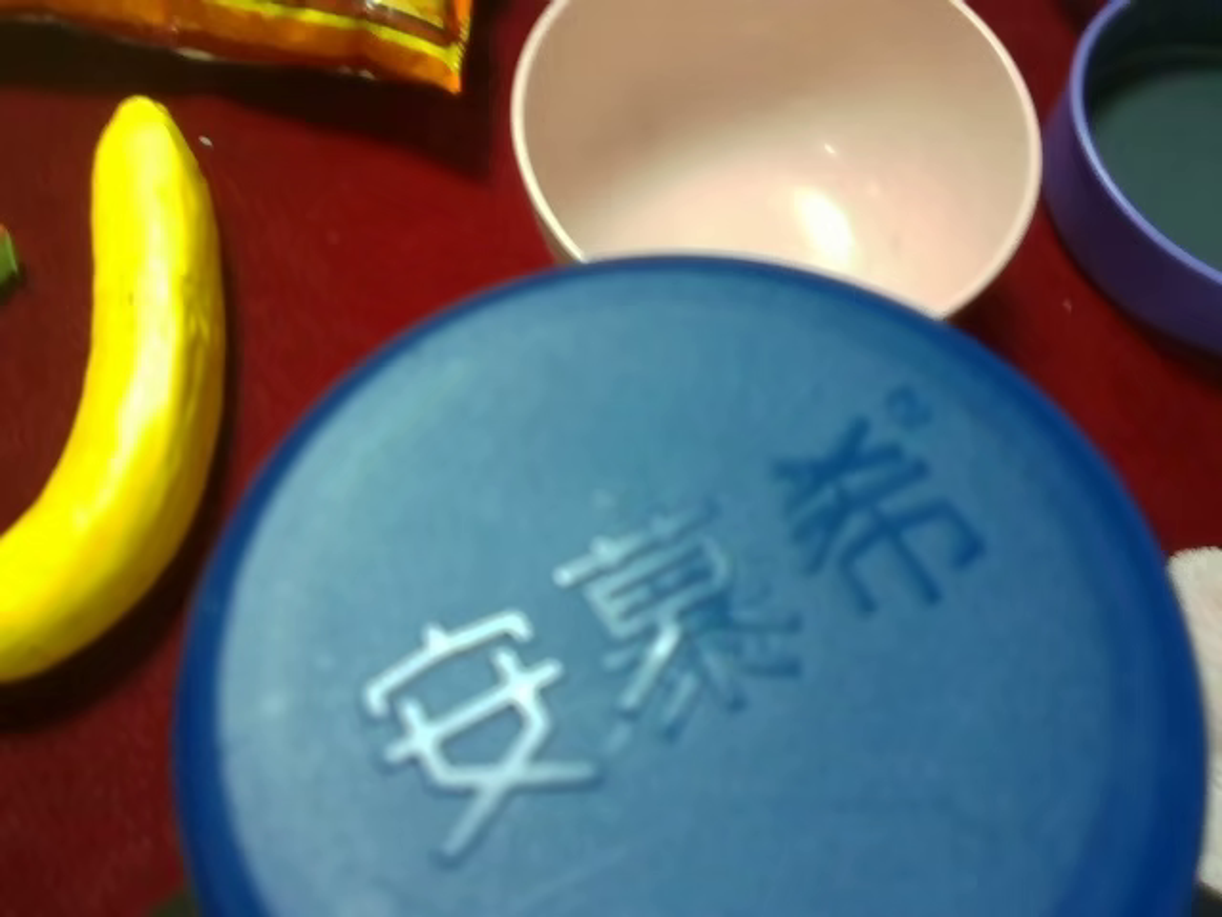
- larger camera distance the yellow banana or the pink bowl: The pink bowl.
